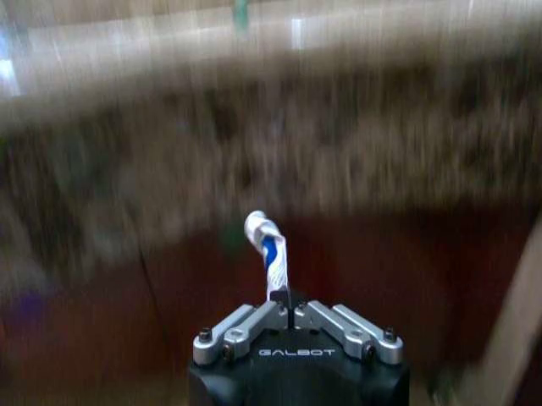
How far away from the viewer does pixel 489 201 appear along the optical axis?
44.6 cm
